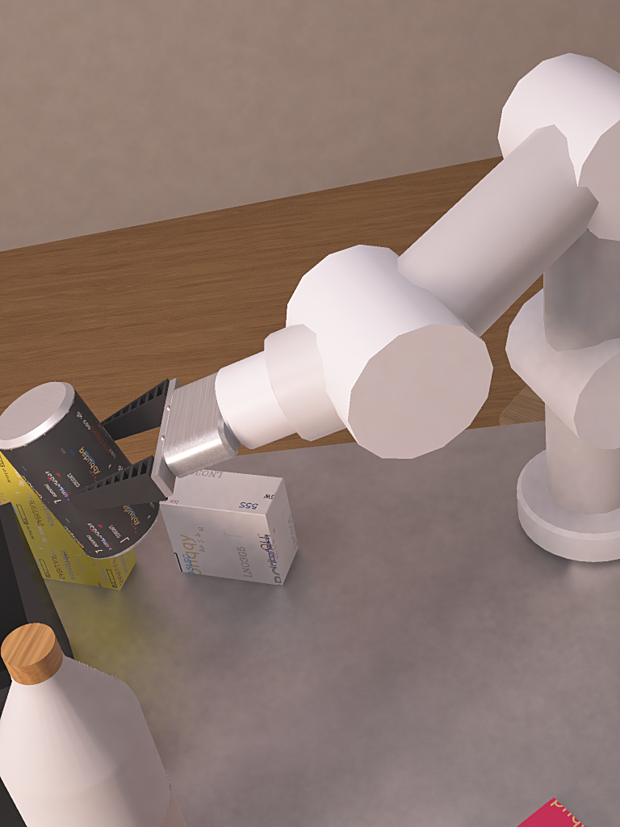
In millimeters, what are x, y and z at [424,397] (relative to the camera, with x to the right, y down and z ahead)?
(71, -10, 740)

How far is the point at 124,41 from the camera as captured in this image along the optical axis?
302.9cm

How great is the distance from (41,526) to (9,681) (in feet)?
0.455

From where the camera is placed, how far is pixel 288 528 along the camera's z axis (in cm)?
107.5

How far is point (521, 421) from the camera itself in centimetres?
176.4

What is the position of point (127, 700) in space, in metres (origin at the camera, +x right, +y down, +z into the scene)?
(-0.106, 0.167, 0.688)

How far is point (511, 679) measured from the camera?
0.956m

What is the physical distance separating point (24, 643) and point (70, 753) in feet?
0.223

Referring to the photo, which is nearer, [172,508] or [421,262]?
[421,262]

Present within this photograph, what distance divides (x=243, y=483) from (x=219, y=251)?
219.2cm

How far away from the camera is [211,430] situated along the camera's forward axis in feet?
2.554

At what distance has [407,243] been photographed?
10.074 feet

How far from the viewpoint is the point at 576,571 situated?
103.4 cm

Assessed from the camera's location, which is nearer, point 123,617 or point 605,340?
point 605,340

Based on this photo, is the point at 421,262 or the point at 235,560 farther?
the point at 235,560

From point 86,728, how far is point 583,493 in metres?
0.524

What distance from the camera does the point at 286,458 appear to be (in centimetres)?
120.7
